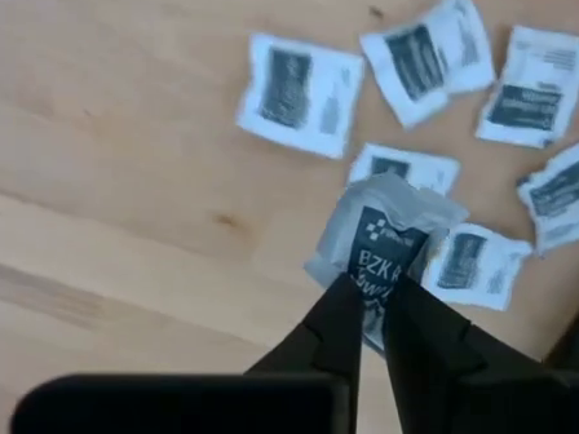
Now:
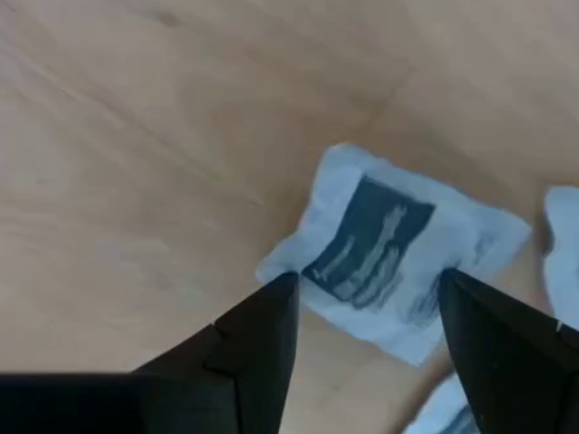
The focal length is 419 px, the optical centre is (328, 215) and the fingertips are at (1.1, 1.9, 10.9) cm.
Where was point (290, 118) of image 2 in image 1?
[224, 28]
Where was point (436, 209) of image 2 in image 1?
[313, 59]
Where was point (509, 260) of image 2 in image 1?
[360, 80]
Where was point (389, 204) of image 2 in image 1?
[286, 59]
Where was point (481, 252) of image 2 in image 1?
[346, 80]
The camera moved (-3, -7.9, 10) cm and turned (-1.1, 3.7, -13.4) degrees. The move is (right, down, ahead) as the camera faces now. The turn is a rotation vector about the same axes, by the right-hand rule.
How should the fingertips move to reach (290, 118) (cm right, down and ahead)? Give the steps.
Same point in image 1: (224, 28)
Lens distortion: small
Without the rotation = (224, 28) rotated by (1.1, -3.7, 13.4) degrees = (243, -7)
Disparity in y = -7 - 118 = -125 px
Pixels from centre = -7 - 215 = -222 px
Depth = (focal length × move down - pixels from centre × move ahead) / disparity = (419 × (-7.9) - (-222) × 10) / (-125) = (-3310.1 - (-2220)) / (-125) = -1090.1 / (-125) = 8.7 cm
Right of the camera = (x - centre x) × depth / focal length = (290 - 328) × 8.7 / 419 = -0.8 cm
Down from the camera = (y - centre y) × depth / focal length = (118 - 215) × 8.7 / 419 = -2.0 cm
Offset = (right, down, depth) - fingertips = (-0.8, -2.0, 8.7) - (1.1, 1.9, 10.9) = (-1.9, -3.9, -2.2) cm
Would the fingertips close on that exact spot? no
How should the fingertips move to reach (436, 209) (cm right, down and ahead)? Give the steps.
Same point in image 1: (313, 59)
Lens distortion: small
Without the rotation = (313, 59) rotated by (1.1, -3.7, 13.4) degrees = (324, 47)
Disparity in y = 47 - 209 = -162 px
Pixels from centre = 47 - 215 = -168 px
Depth = (focal length × move down - pixels from centre × move ahead) / disparity = (419 × (-7.9) - (-168) × 10) / (-162) = (-3310.1 - (-1680)) / (-162) = -1630.1 / (-162) = 10.1 cm
Right of the camera = (x - centre x) × depth / focal length = (436 - 328) × 10.1 / 419 = 2.6 cm
Down from the camera = (y - centre y) × depth / focal length = (209 - 215) × 10.1 / 419 = -0.1 cm
Offset = (right, down, depth) - fingertips = (2.6, -0.1, 10.1) - (1.1, 1.9, 10.9) = (1.5, -2.0, -0.8) cm
Would the fingertips close on that exact spot? no
